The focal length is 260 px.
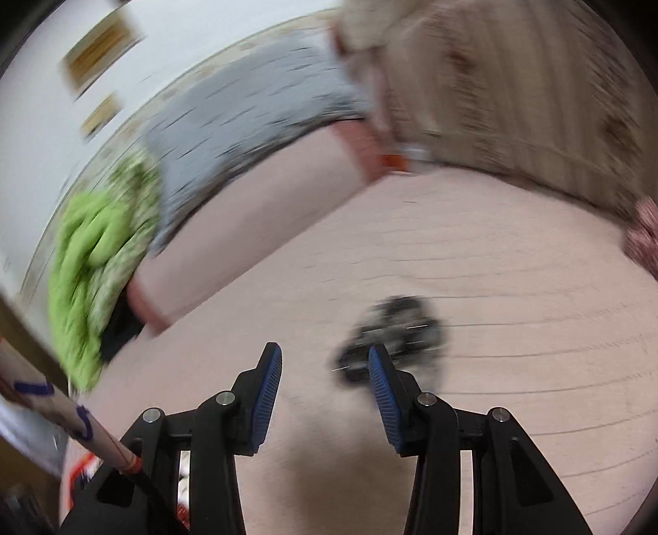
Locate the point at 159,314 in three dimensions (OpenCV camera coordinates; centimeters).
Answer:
(-44.5, 11.7, 55.7)

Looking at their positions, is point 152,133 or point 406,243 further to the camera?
point 152,133

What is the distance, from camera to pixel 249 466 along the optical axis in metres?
0.185

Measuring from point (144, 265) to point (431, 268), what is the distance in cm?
65.0

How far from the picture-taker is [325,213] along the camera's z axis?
0.572 m

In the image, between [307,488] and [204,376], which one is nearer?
[307,488]

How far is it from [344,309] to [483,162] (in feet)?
1.217

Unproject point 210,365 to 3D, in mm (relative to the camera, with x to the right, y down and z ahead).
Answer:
(-180, 147, 338)

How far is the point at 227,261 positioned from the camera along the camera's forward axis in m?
0.560

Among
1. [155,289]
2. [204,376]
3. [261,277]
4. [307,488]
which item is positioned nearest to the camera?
[307,488]

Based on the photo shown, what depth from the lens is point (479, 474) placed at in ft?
0.152

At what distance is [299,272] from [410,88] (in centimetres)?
44.4

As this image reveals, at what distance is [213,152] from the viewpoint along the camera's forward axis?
0.506 metres

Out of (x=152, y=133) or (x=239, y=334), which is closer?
(x=239, y=334)

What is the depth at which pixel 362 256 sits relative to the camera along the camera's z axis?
360 mm

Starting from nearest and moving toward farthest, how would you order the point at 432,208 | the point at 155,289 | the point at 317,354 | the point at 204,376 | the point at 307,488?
the point at 307,488
the point at 317,354
the point at 204,376
the point at 432,208
the point at 155,289

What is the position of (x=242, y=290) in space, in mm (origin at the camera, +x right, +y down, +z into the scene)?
(-170, 44, 481)

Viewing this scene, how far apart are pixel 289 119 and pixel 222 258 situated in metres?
0.360

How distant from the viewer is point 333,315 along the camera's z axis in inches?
11.79

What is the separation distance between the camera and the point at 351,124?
55.8 cm

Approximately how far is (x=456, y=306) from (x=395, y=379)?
16.7cm

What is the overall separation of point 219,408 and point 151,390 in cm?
46.3

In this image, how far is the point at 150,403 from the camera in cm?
33.1
